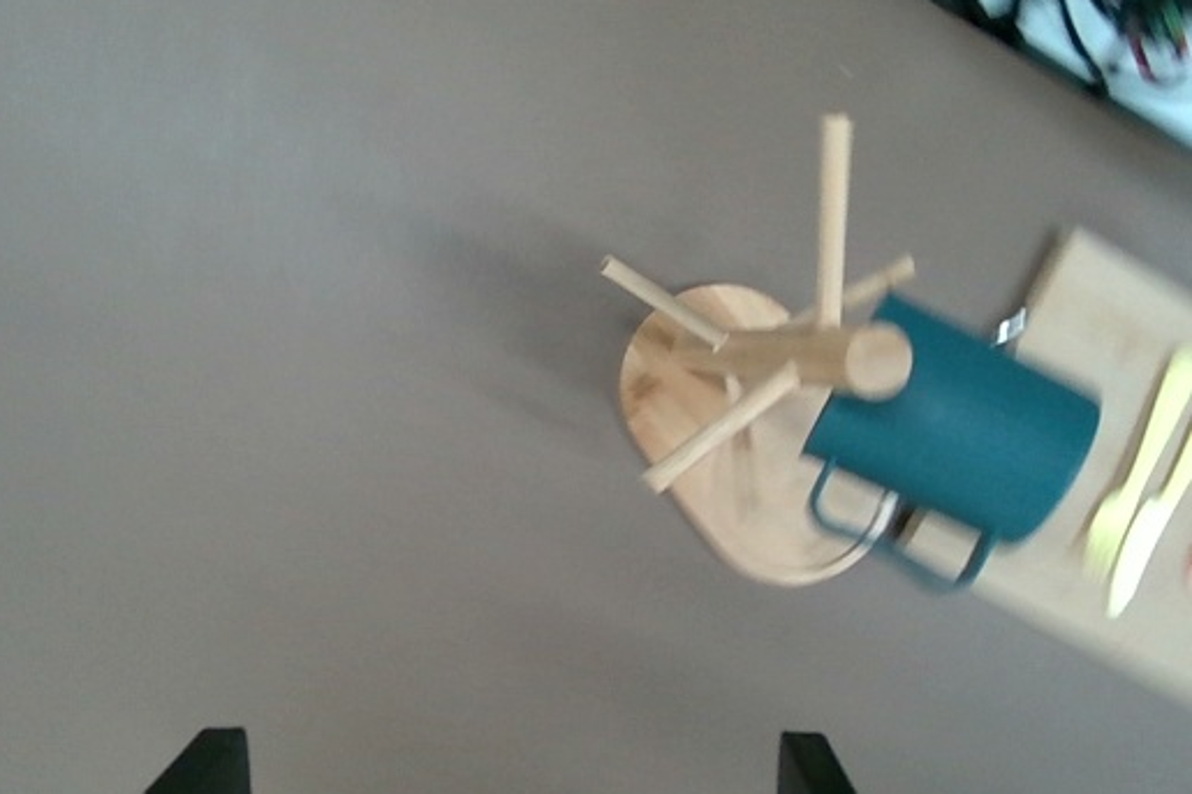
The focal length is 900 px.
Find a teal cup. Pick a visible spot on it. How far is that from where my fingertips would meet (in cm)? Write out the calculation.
Where the fingertips would meet: at (513, 784), depth ≈ 16.4 cm
Teal cup: at (982, 445), depth ≈ 34.4 cm
Forward = object depth − fingertip depth = 34.4 − 16.4 = 18.0 cm
Right of the fingertips ≈ 16.9 cm
Down from the fingertips ≈ -6.2 cm
Total distance = √(forward² + right² + down²) = √(18.0² + 16.9² + (-6.2)²) = 25.5 cm
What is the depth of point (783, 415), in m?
0.59
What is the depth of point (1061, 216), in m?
0.60
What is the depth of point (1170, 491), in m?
0.61
